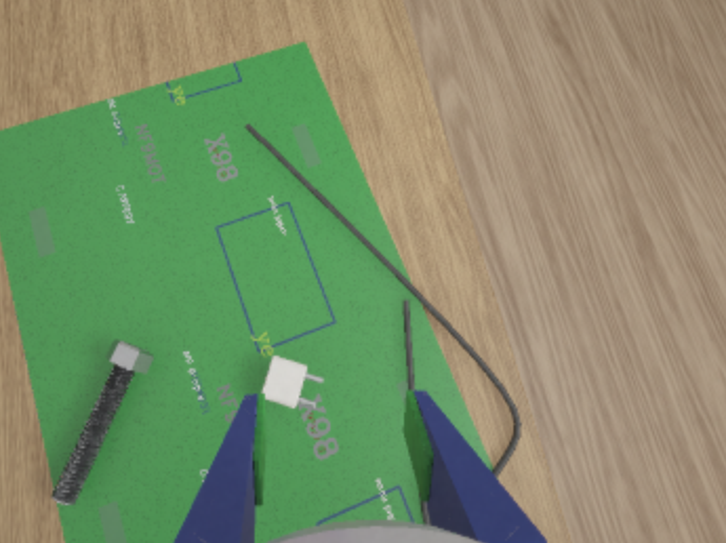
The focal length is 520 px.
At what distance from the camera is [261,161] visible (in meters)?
0.473

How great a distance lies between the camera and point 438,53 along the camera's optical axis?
1439 millimetres

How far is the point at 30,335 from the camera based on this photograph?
1.348ft

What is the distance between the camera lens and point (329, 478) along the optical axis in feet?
1.432

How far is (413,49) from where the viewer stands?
1.721 ft

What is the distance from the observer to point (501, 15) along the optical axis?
149.9cm

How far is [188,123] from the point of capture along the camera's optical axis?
1.532 feet

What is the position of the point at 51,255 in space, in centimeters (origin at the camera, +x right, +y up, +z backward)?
(-27.3, 1.4, -42.4)

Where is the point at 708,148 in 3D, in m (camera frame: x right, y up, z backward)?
(0.938, 0.352, -1.522)

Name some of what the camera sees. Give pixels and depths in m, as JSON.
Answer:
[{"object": "bolt", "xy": [99, 419], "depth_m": 0.390}, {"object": "charger", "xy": [287, 381], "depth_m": 0.419}]

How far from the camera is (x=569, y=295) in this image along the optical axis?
136.8 cm

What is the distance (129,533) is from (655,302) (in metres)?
1.347
